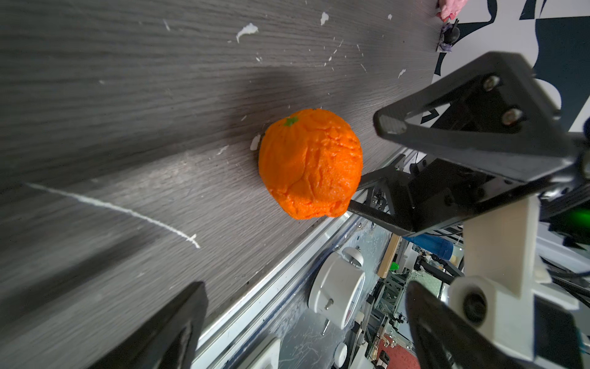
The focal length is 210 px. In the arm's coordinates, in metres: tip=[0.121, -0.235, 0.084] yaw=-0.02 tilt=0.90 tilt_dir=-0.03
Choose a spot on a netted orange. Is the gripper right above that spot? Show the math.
Netted orange: pixel (310, 159)
Spot straight below the gripper: (213, 226)
Error right in the image ≈ 0.037 m
Error up in the image ≈ 0.045 m
Image right, in the arm's axes = (cos(yaw), sin(yaw)) = (cos(-0.02), sin(-0.02)) = (1.000, -0.020)
Image up, in the arm's axes = (-sin(yaw), cos(yaw)) = (0.020, 1.000)
Move = error right × image right + error up × image up = 0.037 × (1.000, -0.020) + 0.045 × (0.020, 1.000) = (0.038, 0.044) m
New position = tip + move = (0.121, -0.235) + (0.038, 0.044) = (0.159, -0.191) m
Length of the move = √(0.038² + 0.044²) = 0.058 m
Lined up (within 0.02 m)? 0.058 ≥ 0.02, so no
